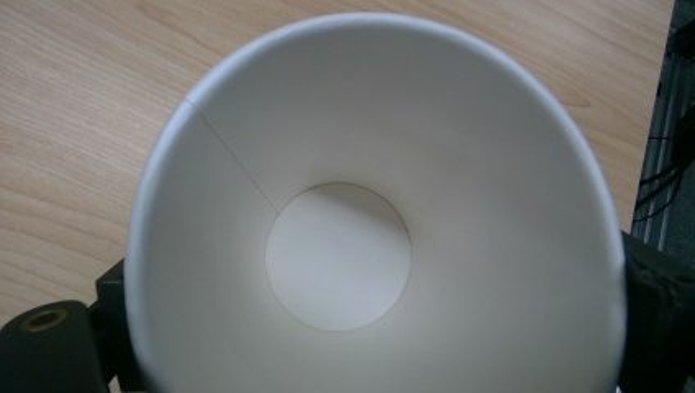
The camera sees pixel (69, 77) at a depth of 16.2 cm.
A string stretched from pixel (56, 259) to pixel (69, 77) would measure 8.3 cm.
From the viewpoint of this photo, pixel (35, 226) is 14.6 cm away.
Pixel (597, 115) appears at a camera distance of 19.7 cm.
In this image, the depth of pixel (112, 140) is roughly 15.9 cm.
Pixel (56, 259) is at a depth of 14.4 cm.
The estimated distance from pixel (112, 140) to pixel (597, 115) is 24.9 cm.
